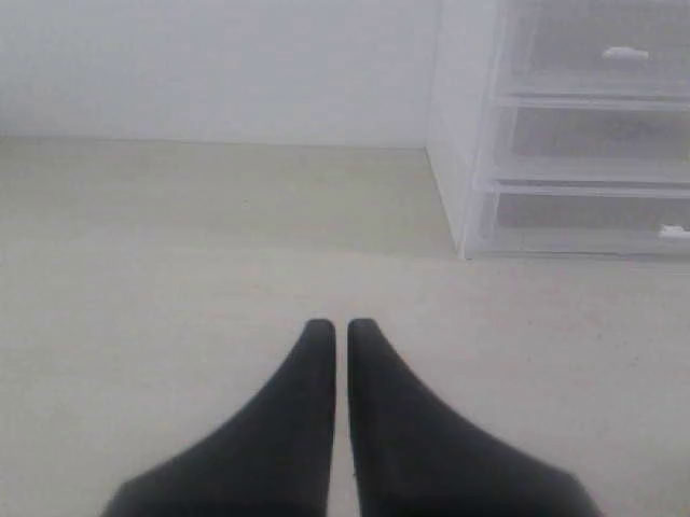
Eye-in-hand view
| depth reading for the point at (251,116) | 667 millimetres |
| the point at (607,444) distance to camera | 316 millimetres |
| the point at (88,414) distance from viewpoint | 329 millimetres |
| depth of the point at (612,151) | 430 millimetres |
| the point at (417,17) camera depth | 597 millimetres |
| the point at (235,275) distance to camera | 452 millimetres |
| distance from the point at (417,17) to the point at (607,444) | 468 millimetres |
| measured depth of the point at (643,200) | 447 millimetres |
